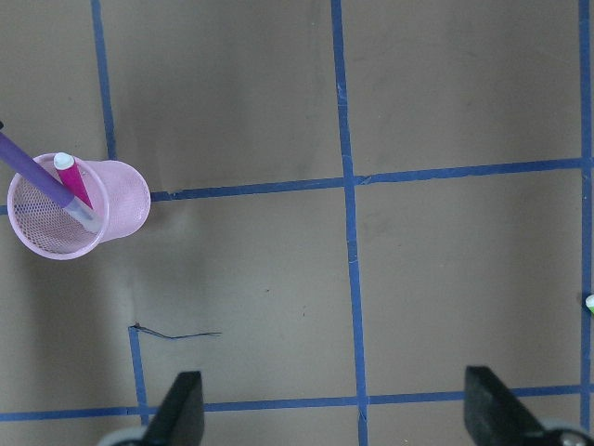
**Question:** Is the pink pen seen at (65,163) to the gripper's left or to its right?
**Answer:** Left.

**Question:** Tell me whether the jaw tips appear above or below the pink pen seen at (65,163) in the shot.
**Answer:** Below.

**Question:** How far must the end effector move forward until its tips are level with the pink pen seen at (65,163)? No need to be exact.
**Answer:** 0.20 metres.

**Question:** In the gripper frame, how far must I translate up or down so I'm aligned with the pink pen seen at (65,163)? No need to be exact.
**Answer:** Up by 0.08 metres.

